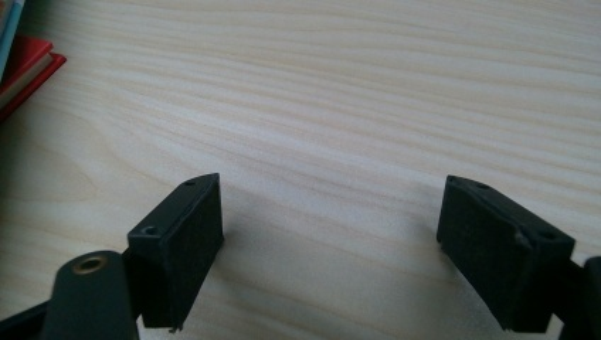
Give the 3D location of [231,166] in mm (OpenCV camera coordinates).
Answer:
(-26, -1, 118)

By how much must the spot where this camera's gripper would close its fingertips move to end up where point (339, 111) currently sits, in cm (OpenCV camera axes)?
(0.8, -3.2, 2.0)

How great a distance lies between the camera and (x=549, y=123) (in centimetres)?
12.8

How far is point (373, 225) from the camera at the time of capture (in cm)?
10.6

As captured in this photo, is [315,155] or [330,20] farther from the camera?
[330,20]

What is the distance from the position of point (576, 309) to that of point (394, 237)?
51 millimetres

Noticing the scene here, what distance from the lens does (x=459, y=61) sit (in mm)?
147

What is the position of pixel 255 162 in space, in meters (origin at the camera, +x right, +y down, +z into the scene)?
(-0.017, -0.003, 0.119)

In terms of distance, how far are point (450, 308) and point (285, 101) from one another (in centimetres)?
9.8

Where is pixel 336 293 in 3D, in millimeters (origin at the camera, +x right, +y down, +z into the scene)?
(11, 38, 95)

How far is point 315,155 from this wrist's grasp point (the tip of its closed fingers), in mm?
15

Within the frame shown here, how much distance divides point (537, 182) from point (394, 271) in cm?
6.7

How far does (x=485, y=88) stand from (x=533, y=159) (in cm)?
3.8

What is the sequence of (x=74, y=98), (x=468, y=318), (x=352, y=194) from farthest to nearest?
(x=74, y=98), (x=352, y=194), (x=468, y=318)

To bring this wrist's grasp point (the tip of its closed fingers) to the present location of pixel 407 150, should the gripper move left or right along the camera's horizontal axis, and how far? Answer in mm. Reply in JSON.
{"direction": "right", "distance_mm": 34}

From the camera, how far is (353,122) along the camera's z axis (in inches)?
5.07

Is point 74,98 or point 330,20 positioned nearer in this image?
point 74,98

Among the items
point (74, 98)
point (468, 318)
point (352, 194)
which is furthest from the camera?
point (74, 98)

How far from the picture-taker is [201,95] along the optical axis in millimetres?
136

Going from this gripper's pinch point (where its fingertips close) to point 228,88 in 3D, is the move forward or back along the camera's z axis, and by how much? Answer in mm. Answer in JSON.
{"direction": "forward", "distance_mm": 26}

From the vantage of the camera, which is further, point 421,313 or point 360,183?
point 360,183

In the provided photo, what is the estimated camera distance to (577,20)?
161mm

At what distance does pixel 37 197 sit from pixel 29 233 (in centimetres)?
1.4

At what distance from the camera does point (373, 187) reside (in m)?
0.114

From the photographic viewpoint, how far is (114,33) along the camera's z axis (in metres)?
0.158

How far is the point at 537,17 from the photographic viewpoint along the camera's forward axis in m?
0.164

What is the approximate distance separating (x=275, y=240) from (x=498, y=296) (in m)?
0.063
